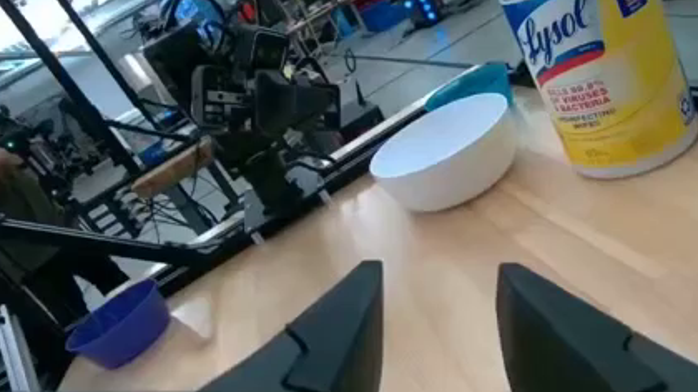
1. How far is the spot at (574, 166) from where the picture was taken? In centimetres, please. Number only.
45.6
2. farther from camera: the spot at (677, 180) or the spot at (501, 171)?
spot at (501, 171)
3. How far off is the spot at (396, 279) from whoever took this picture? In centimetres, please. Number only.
47.9
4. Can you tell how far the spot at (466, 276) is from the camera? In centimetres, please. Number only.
42.4
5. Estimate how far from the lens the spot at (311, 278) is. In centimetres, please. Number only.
57.4
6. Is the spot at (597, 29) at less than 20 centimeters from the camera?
no
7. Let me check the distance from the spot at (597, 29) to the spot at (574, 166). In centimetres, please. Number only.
12.9
